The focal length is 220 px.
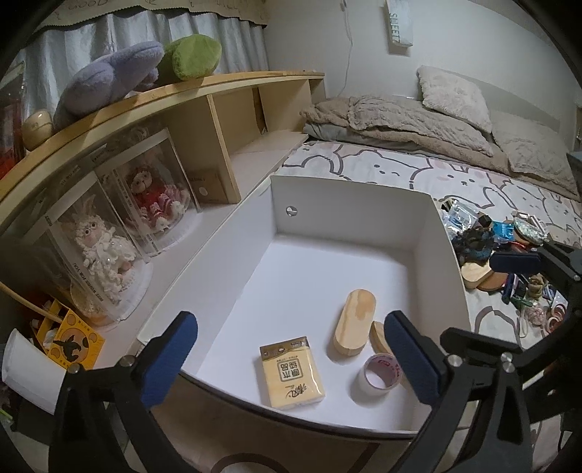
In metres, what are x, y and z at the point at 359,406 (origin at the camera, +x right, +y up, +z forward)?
(0.077, -0.169, 0.190)

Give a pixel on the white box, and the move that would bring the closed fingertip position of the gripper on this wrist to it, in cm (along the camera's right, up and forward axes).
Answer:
(441, 254), offset (18.3, 2.9, 9.3)

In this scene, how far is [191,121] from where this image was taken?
14.14 inches

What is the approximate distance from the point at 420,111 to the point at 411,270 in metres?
0.818

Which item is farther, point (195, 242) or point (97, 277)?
point (195, 242)

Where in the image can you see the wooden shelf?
(218, 120)

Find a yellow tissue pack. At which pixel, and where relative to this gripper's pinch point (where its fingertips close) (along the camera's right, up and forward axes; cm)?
(291, 373), offset (0.3, -9.0, 7.4)

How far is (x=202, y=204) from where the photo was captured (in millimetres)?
501

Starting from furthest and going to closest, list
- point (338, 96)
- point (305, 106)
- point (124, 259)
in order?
point (338, 96)
point (305, 106)
point (124, 259)

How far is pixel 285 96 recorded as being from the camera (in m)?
0.856

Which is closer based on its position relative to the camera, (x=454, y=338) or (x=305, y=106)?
(x=454, y=338)

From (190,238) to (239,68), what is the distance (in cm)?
90.3

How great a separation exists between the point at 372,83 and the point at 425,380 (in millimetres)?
1369

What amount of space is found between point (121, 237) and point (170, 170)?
17.0 cm

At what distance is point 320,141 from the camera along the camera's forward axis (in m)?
0.855

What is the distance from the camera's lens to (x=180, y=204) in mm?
422

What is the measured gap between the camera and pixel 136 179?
36.9cm

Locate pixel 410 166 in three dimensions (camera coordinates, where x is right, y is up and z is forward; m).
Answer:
(0.410, 0.281, 0.635)

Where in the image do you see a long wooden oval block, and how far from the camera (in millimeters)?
(354, 320), 247 millimeters

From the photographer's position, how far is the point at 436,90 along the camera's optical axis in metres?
0.661

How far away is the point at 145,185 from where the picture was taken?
1.276 ft
